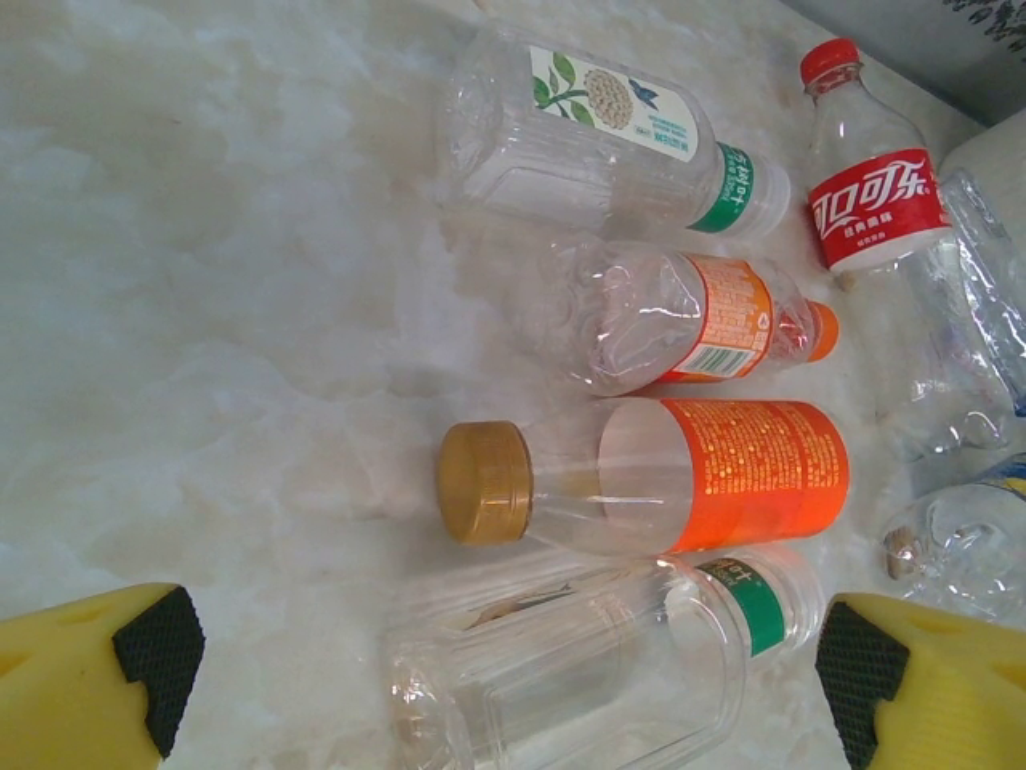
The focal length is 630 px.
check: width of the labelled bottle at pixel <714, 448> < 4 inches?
Yes
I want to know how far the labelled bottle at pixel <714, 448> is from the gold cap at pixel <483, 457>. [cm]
8.0 centimeters
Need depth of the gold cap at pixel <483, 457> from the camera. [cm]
19.3 centimeters
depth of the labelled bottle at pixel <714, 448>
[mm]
213 millimeters
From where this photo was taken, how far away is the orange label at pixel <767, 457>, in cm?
22.1 centimeters
